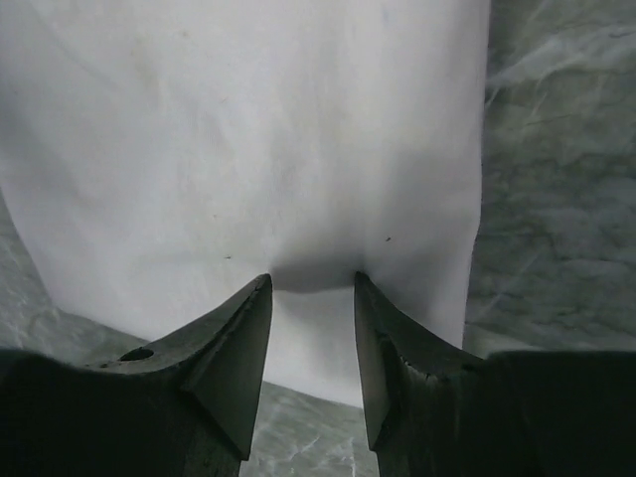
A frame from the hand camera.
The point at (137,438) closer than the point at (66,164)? Yes.
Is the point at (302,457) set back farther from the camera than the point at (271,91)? Yes.
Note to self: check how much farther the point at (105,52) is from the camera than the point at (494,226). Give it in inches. 0.8 inches.
